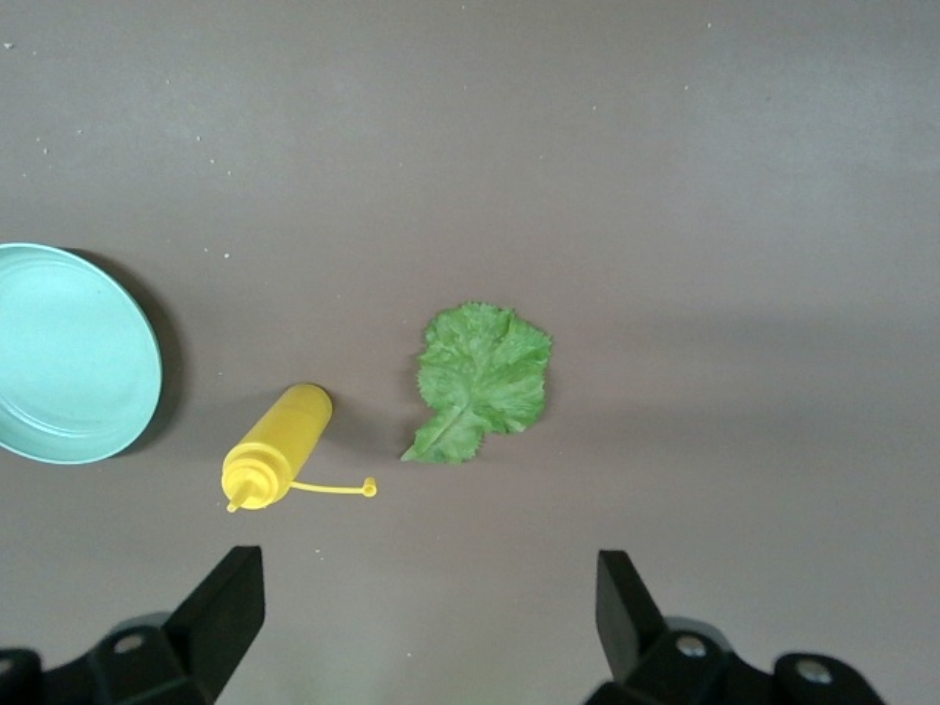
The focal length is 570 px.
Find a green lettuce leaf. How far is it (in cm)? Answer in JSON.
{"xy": [482, 378], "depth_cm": 49.7}
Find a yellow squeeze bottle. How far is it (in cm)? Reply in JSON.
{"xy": [279, 442], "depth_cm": 40.0}
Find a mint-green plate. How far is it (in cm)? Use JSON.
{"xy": [65, 354], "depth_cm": 50.9}
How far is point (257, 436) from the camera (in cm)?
39.7
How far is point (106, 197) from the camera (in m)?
0.475
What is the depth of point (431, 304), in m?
0.495
